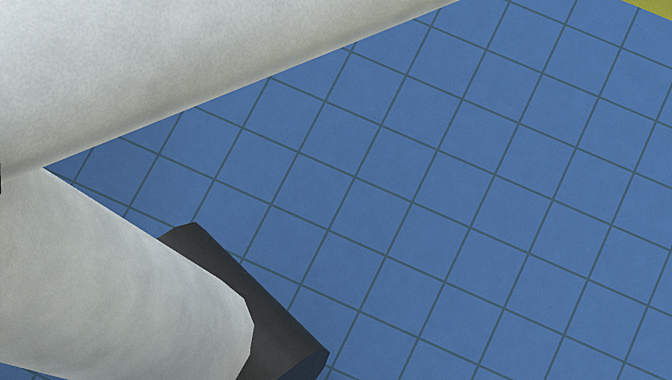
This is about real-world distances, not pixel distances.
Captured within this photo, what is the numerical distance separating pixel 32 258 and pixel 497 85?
1.732ft

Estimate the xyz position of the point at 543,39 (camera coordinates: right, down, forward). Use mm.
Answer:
(120, -87, 895)

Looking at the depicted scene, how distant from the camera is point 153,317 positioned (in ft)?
1.632

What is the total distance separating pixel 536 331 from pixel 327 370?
11.4 centimetres

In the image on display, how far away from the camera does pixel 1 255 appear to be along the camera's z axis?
0.371 metres

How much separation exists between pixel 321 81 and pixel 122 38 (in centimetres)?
56.5

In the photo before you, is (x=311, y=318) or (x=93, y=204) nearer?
(x=93, y=204)

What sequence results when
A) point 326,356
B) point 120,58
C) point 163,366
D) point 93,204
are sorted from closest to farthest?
1. point 120,58
2. point 93,204
3. point 163,366
4. point 326,356

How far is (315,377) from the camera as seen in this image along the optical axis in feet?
2.248

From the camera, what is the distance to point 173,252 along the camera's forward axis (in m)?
0.560

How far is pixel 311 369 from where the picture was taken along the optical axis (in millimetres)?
666

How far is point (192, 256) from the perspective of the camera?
654 mm

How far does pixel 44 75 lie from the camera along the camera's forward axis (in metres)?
0.310

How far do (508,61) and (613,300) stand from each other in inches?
5.99

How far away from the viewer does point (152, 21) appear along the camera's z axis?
0.324 m

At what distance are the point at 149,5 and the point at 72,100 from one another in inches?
1.02

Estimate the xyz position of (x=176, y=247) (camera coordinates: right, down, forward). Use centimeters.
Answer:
(-6.7, 2.4, 65.5)

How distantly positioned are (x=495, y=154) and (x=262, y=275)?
148 mm

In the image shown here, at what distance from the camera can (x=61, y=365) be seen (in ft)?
1.532

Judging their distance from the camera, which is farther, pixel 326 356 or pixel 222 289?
pixel 326 356

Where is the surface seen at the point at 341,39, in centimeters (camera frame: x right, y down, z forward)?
(0.1, -3.6, 37.5)

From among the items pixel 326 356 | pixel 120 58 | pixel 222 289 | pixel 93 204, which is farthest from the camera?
pixel 326 356
